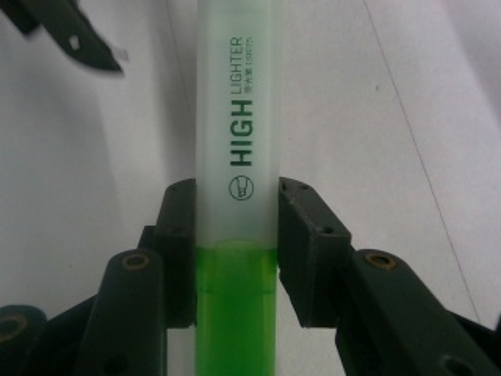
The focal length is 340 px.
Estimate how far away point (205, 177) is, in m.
0.08
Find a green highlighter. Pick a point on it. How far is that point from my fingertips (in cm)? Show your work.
Where the fingertips would meet: pixel (233, 207), depth ≈ 11.2 cm
Green highlighter: pixel (240, 22), depth ≈ 8.1 cm
Forward = object depth − fingertip depth = 8.1 − 11.2 = -3.1 cm
Right of the fingertips ≈ -0.1 cm
Down from the fingertips ≈ -4.6 cm
Total distance = √(forward² + right² + down²) = √((-3.1)² + (-0.1)² + (-4.6)²) = 5.5 cm
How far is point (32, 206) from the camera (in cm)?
13.1
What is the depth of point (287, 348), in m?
0.12
